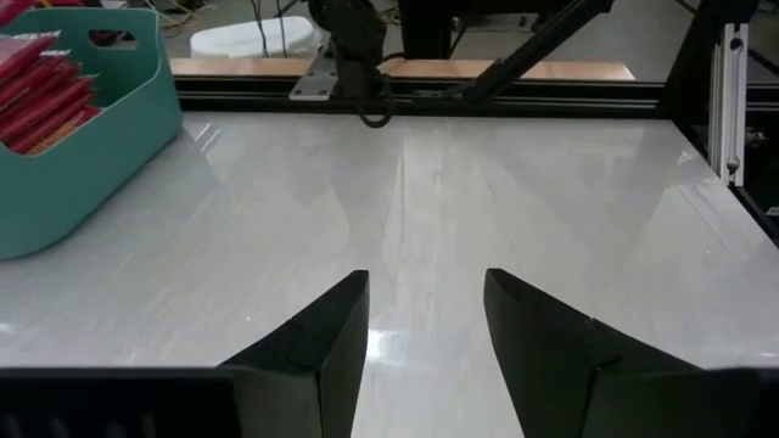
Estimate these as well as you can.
How far ahead along the tool axis is the basket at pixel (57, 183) from the TCP? Tell me briefly.
Answer:
About 20.4 cm.
Does the basket lie on the left-hand or right-hand side of the gripper? Tell me briefly.
Answer:
Left, I think.
Give the straight-line distance between the red popcorn bag at pixel (20, 145) and the tool tip. Tell me briefly.
Answer:
Around 40.5 cm, I'd say.
